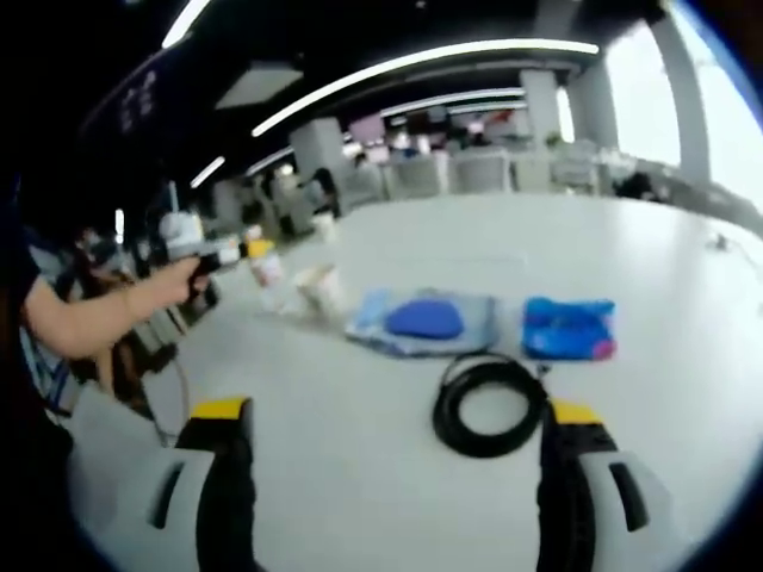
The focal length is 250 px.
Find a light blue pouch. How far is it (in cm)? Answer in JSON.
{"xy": [423, 319], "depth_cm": 34.3}
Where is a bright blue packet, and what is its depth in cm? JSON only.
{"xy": [569, 328], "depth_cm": 25.2}
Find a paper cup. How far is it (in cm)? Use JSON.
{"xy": [320, 290], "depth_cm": 37.4}
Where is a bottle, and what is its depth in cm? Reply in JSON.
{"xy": [265, 267], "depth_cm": 42.5}
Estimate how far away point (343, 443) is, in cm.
21.9
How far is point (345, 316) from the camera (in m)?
0.417
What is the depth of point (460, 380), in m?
0.242
